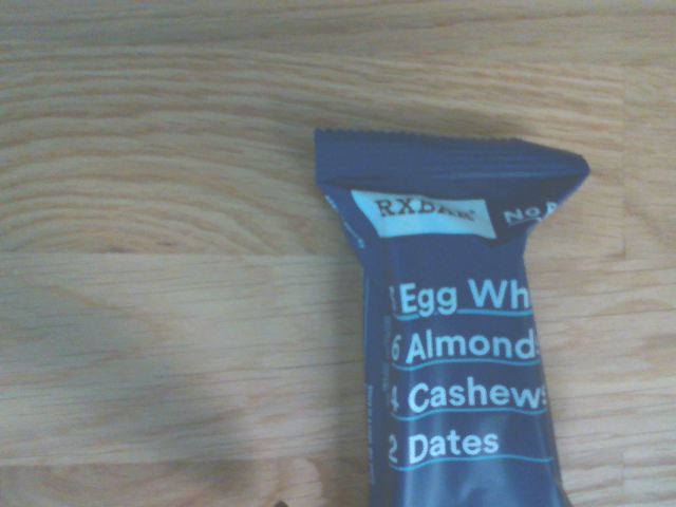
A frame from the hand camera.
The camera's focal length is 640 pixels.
**Question:** what's the real distance the wooden counter near [157, 263] to the protein bar near [453, 349]
Reply in plain English.
**Answer:** The actual distance between the wooden counter near [157, 263] and the protein bar near [453, 349] is close to 7.3 cm.

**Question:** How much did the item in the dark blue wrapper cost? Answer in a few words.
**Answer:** I can't tell its price.

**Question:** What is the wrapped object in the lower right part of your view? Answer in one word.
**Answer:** Bar

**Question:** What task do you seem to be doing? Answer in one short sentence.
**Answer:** I seem to be viewing a wrapped snack bar on a wooden surface, perhaps to pick it up.

